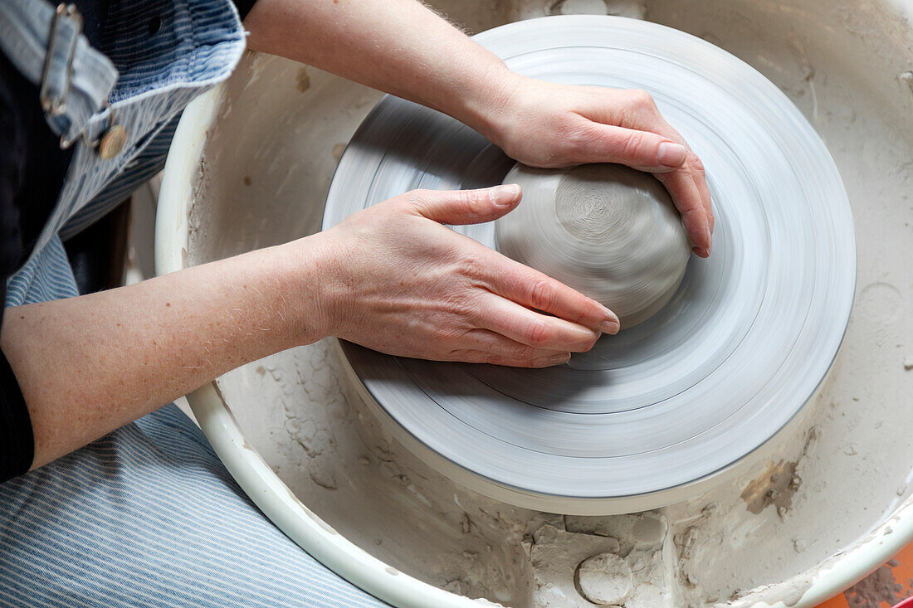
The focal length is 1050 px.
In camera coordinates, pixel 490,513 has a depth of 67 cm.
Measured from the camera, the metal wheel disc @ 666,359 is 59 cm away.
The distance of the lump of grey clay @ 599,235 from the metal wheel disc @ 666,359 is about 9 cm.
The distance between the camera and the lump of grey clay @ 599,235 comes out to 56 cm.
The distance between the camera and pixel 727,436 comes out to 57 cm.
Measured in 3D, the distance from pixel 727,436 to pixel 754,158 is 17 cm.
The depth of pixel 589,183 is 57 cm.
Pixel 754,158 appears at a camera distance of 63 cm.
